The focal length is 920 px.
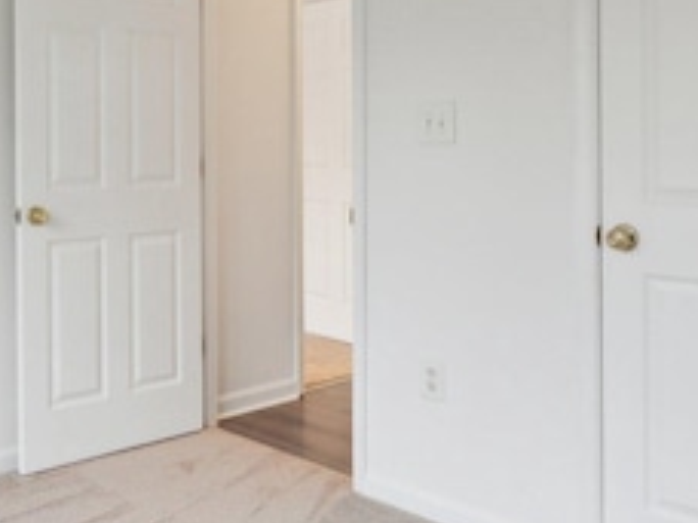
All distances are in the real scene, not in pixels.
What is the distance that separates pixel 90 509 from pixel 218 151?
1550mm

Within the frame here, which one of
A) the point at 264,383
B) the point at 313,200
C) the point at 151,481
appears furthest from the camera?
the point at 313,200

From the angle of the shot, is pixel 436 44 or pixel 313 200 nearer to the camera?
pixel 436 44

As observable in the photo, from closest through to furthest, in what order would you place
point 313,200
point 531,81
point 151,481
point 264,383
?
1. point 531,81
2. point 151,481
3. point 264,383
4. point 313,200

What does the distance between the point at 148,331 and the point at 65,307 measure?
0.39 meters

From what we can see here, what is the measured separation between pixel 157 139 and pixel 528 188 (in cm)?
144

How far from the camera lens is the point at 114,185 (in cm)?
333

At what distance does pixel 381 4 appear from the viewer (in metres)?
2.98

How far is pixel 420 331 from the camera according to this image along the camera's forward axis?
3036 millimetres

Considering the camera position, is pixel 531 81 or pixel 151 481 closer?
pixel 531 81

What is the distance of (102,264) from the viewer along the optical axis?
333 centimetres

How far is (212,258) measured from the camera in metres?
3.79

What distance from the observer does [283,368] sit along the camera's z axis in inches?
169

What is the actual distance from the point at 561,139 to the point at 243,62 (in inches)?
66.3

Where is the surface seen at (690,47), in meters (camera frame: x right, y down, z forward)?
(0.82, -0.54, 2.43)

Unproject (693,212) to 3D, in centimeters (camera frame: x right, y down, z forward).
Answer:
(82, -14, 250)

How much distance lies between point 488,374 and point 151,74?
1.62m

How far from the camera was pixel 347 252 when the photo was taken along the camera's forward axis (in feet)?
18.5

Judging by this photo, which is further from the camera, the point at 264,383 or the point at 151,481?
the point at 264,383

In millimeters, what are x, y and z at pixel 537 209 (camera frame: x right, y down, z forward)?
(502, -159, 2727)

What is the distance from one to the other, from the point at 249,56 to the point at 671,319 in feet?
6.84

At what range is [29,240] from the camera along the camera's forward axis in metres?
3.10

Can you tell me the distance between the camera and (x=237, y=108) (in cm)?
390
